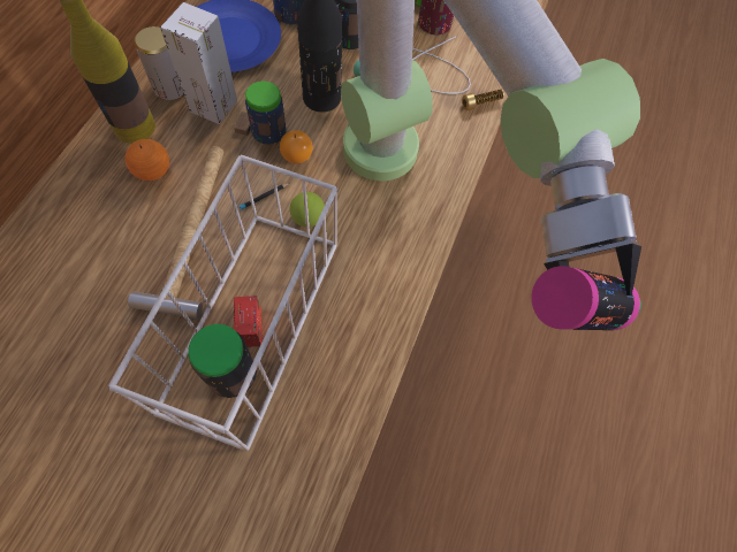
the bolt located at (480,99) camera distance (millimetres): 1072
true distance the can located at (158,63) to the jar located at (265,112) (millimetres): 217
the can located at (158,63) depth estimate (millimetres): 966
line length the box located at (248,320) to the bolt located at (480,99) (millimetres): 634
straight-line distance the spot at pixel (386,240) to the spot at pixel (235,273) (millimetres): 265
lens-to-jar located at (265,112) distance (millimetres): 945
